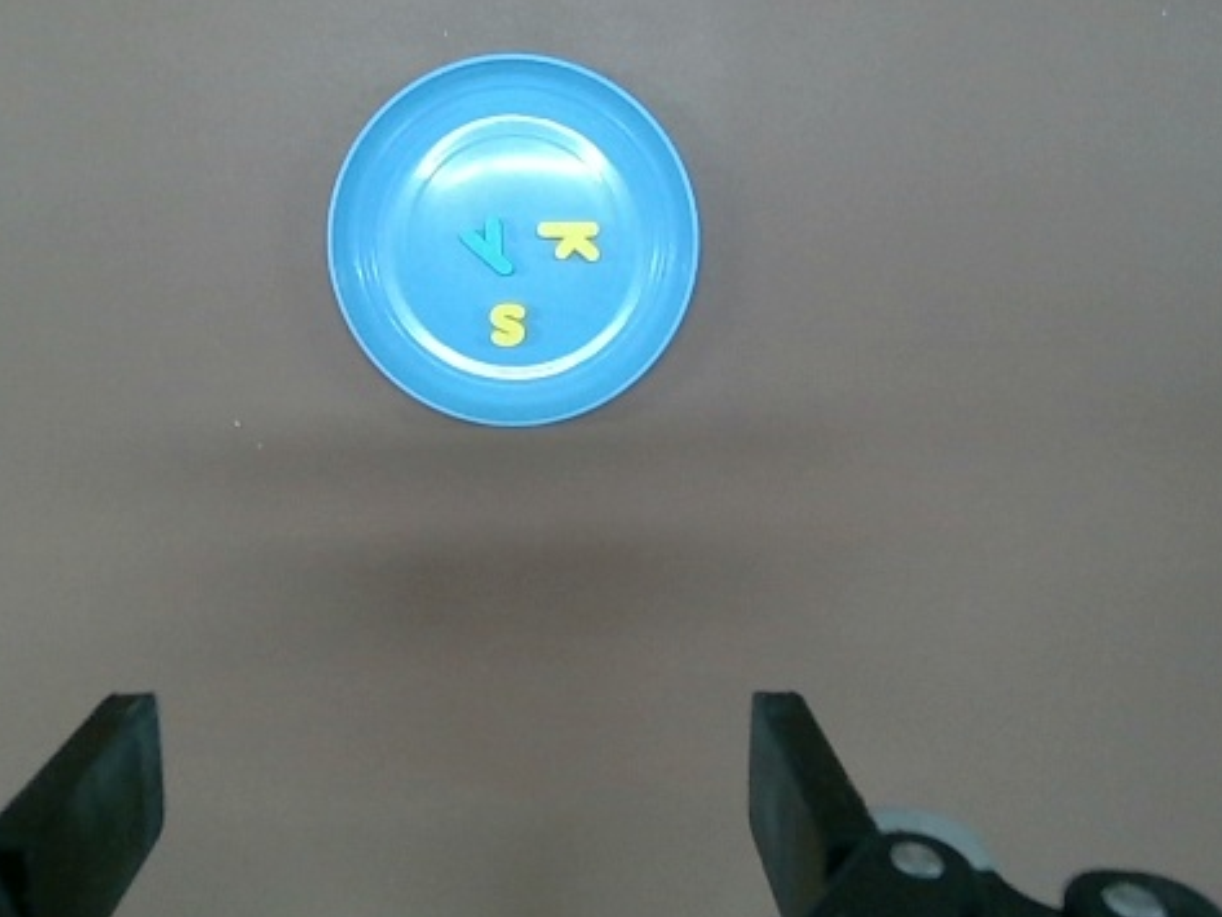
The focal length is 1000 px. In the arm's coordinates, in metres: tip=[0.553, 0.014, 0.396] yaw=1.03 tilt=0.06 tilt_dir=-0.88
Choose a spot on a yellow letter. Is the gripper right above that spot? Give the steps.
Yellow letter: at (510, 313)
Where the gripper would land: (518, 347)
Offset right in the image ≈ -0.004 m
Offset up in the image ≈ 0.019 m
Image right, in the arm's axes = (cos(yaw), sin(yaw)) = (cos(1.03), sin(1.03)) = (0.515, 0.857)
Image up, in the arm's axes = (-sin(yaw), cos(yaw)) = (-0.857, 0.515)
Move = offset right × image right + offset up × image up = -0.004 × (0.515, 0.857) + 0.019 × (-0.857, 0.515) = (-0.018, 0.006) m
New position = tip + move = (0.553, 0.014) + (-0.018, 0.006) = (0.535, 0.020) m
Length of the move = √((-0.018)² + 0.006²) = 0.019 m
Lined up (within 0.02 m)? 0.019 < 0.02, so yes
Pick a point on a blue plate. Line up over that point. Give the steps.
Blue plate: at (510, 202)
Where the gripper would land: (518, 347)
Offset right in the image ≈ -0.003 m
Offset up in the image ≈ 0.079 m
Image right, in the arm's axes = (cos(yaw), sin(yaw)) = (cos(1.03), sin(1.03)) = (0.515, 0.857)
Image up, in the arm's axes = (-sin(yaw), cos(yaw)) = (-0.857, 0.515)
Move = offset right × image right + offset up × image up = -0.003 × (0.515, 0.857) + 0.079 × (-0.857, 0.515) = (-0.069, 0.038) m
New position = tip + move = (0.553, 0.014) + (-0.069, 0.038) = (0.484, 0.052) m
Length of the move = √((-0.069)² + 0.038²) = 0.079 m
Lined up already (within 0.02 m)? 0.079 ≥ 0.02, so no
